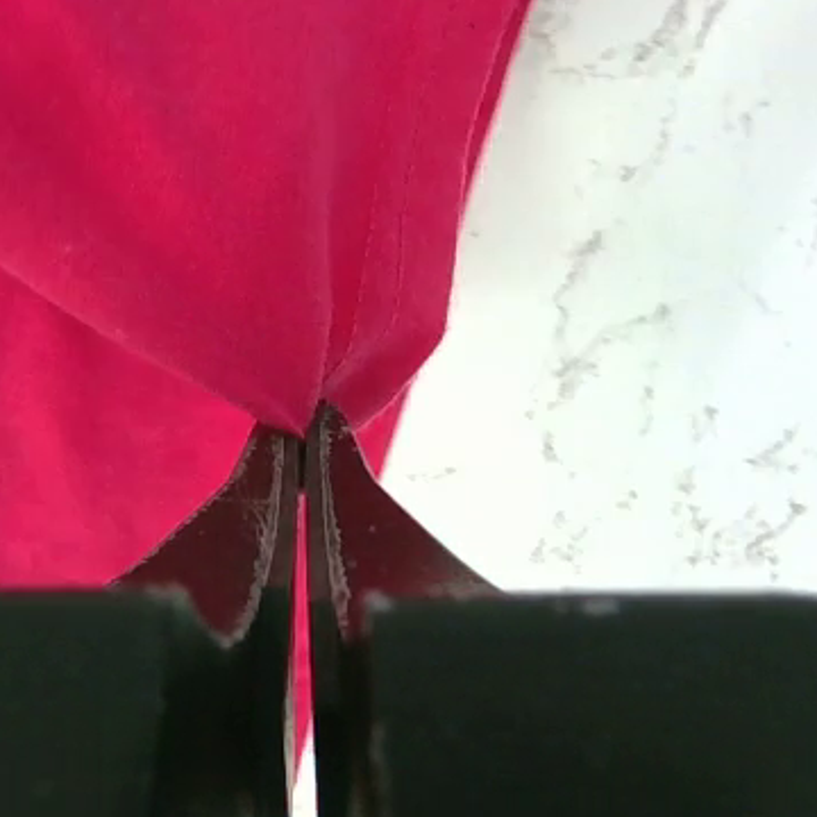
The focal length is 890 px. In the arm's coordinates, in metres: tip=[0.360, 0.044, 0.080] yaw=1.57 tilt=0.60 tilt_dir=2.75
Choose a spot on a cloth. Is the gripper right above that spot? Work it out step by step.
Cloth: pixel (44, 98)
Going straight down, the gripper lands at: (253, 338)
Offset right in the picture ≈ -0.039 m
Offset up in the picture ≈ 0.050 m
Picture right, in the arm's axes = (cos(yaw), sin(yaw)) = (cos(1.57), sin(1.57)) = (0.001, 1.000)
Picture up, in the arm's axes = (-sin(yaw), cos(yaw)) = (-1.000, 0.001)
Move = offset right × picture right + offset up × picture up = -0.039 × (0.001, 1.000) + 0.050 × (-1.000, 0.001) = (-0.050, -0.039) m
Target = tip + move = (0.360, 0.044) + (-0.050, -0.039) = (0.310, 0.005) m
Length of the move = √((-0.050)² + (-0.039)²) = 0.063 m
Lined up (within 0.02 m)? 0.063 ≥ 0.02, so no
